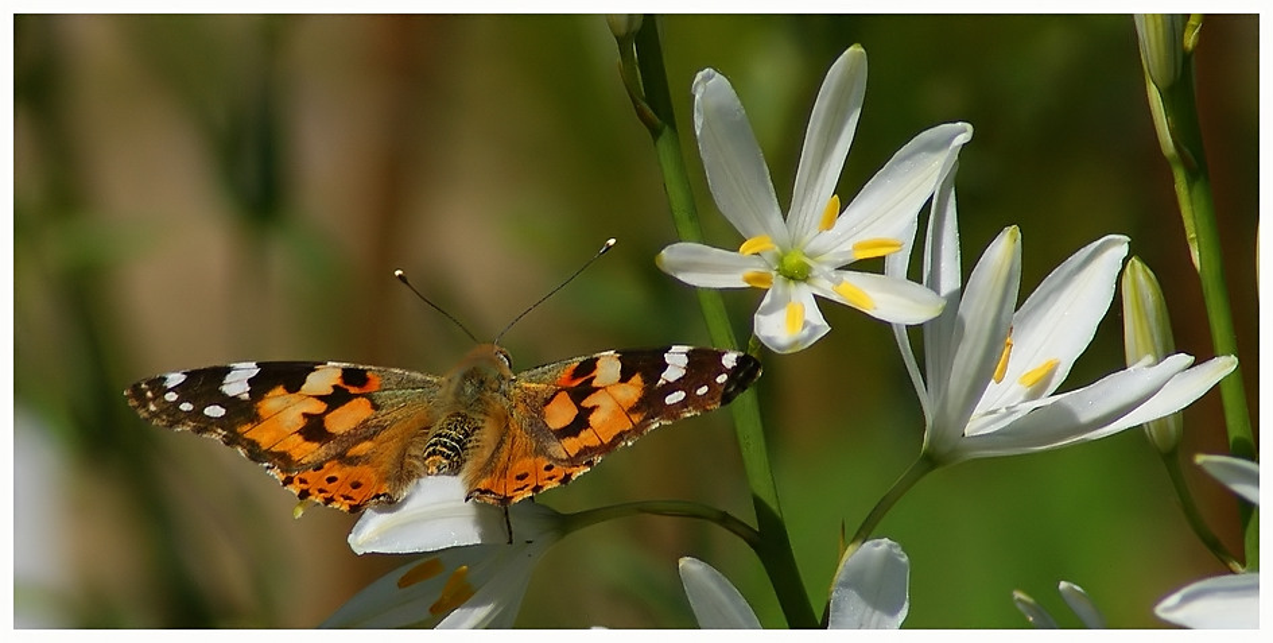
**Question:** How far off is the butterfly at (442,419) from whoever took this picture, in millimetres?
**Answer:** Around 174 millimetres.

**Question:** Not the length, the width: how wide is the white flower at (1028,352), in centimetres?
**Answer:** About 2.9 centimetres.

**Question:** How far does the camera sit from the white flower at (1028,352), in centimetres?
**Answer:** Roughly 16.6 centimetres from the viewpoint.

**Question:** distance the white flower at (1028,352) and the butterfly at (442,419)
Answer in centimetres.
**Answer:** The distance is about 5.6 centimetres.

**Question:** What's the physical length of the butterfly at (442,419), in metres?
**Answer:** I make the butterfly at (442,419) about 0.058 metres.

